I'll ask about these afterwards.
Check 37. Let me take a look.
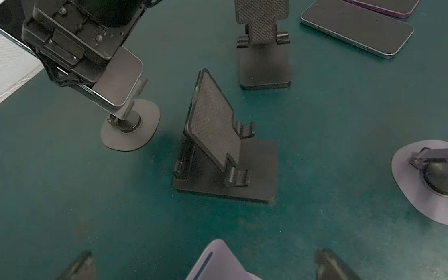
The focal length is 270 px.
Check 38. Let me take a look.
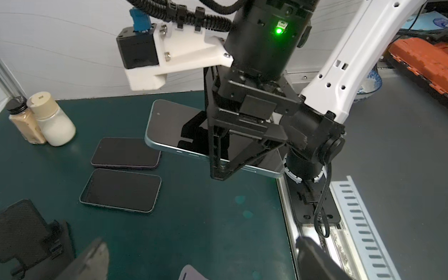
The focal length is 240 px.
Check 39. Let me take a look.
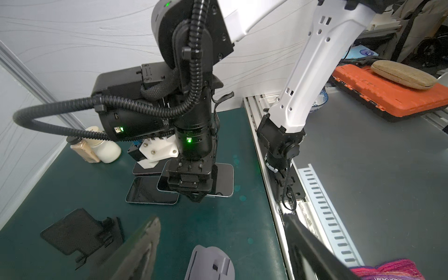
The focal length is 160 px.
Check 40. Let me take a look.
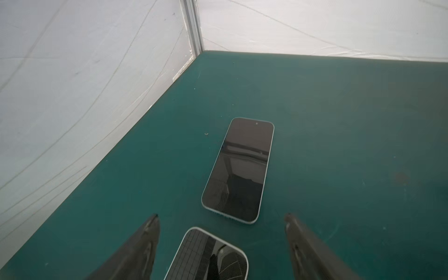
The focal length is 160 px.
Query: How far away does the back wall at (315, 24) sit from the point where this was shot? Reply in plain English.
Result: Roughly 367 mm.
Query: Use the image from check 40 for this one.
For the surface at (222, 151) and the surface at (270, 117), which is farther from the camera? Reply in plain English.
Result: The surface at (270, 117), it's more distant.
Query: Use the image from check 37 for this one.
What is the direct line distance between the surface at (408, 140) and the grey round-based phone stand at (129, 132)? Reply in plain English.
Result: About 335 mm, straight-line.
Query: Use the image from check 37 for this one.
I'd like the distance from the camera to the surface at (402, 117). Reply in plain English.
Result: Its depth is about 328 mm.
